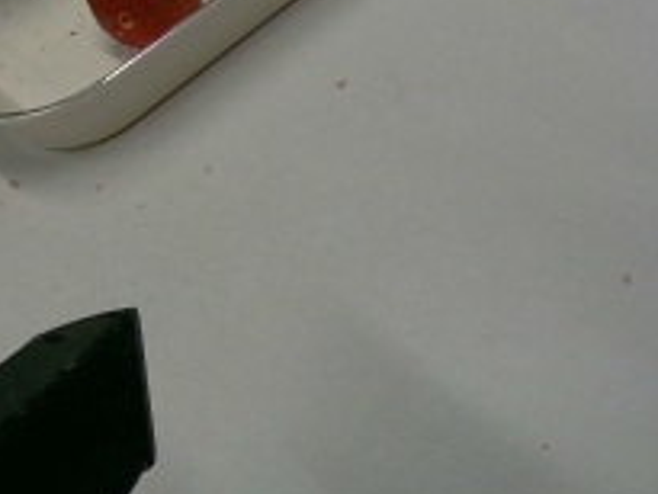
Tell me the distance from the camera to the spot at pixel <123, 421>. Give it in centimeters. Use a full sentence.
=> From the look of it, the spot at pixel <123, 421> is 8.5 cm from the camera.
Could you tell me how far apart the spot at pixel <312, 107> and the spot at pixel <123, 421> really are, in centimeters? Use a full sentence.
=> From the spot at pixel <312, 107> to the spot at pixel <123, 421> it is 11.2 cm.
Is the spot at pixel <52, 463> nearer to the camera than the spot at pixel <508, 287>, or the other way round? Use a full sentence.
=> Depth-wise, of the spot at pixel <508, 287> and the spot at pixel <52, 463>, the nearer is the spot at pixel <52, 463>.
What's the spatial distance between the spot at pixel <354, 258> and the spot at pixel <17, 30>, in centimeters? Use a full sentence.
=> The estimated distance from the spot at pixel <17, 30> to the spot at pixel <354, 258> is 15.4 cm.
